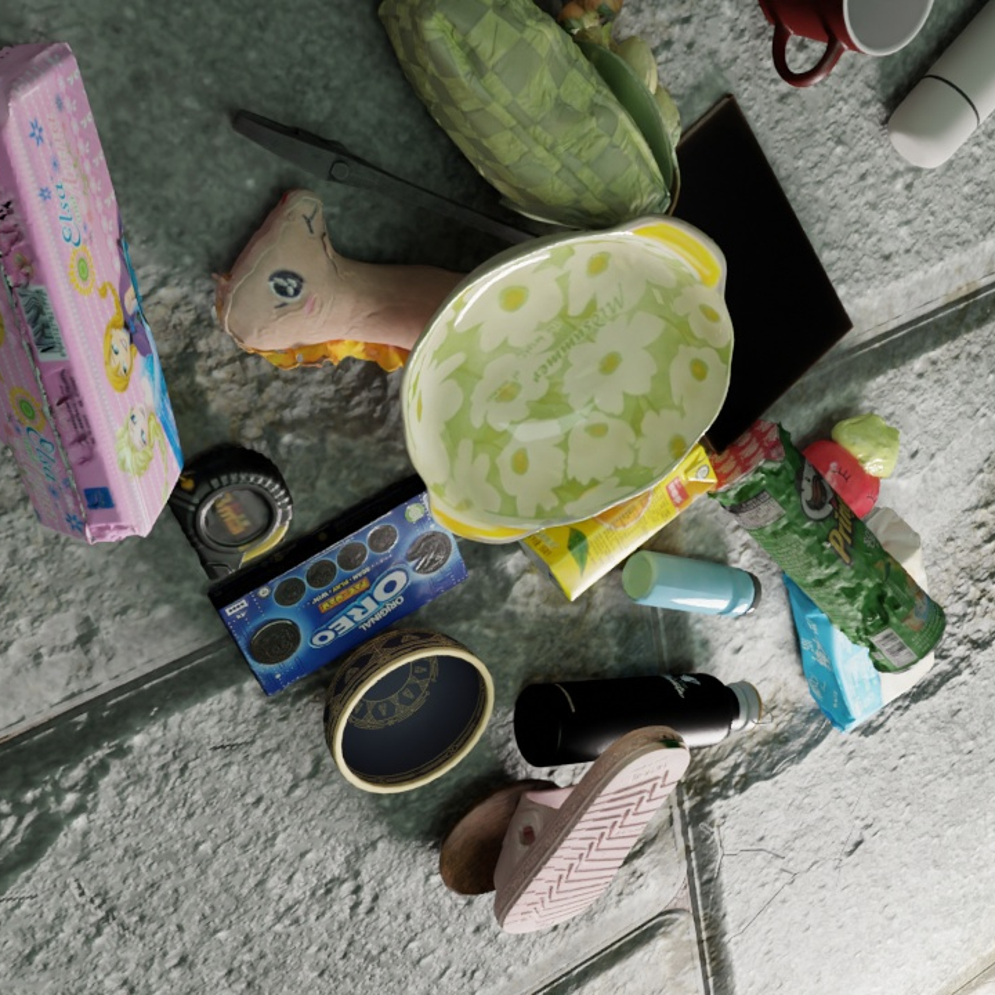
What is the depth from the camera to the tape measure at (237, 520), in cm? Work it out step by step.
Edges: (203, 451), (261, 556)
Actual size across the line of sight ≈ 6.9 cm
Size in pixels = √((261 - 203)² + (556 - 451)²) = 120 px
Focal length ≈ 1270 px
Distance = focal length × actual size / size in pixels = 1270 × 6.9 / 120 = 73.0 cm
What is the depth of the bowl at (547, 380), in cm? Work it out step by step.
Edges: (401, 382), (729, 382)
Actual size across the line of sight ≈ 18.2 cm
Size in pixels = 729 - 401 = 328 px
Distance = focal length × actual size / size in pixels = 1270 × 18.2 / 328 = 70.5 cm
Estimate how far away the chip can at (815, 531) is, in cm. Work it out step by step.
Edges: (731, 444), (924, 657)
Actual size across the line of sight ≈ 21.5 cm
Size in pixels = √((924 - 731)² + (657 - 444)²) = 287 px
Distance = focal length × actual size / size in pixels = 1270 × 21.5 / 287 = 95.1 cm
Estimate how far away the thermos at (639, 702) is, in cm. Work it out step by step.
Edges: (513, 730), (762, 706)
Actual size across the line of sight ≈ 19.6 cm
Size in pixels = √((762 - 513)² + (730 - 706)²) = 250 px
Distance = focal length × actual size / size in pixels = 1270 × 19.6 / 250 = 99.6 cm
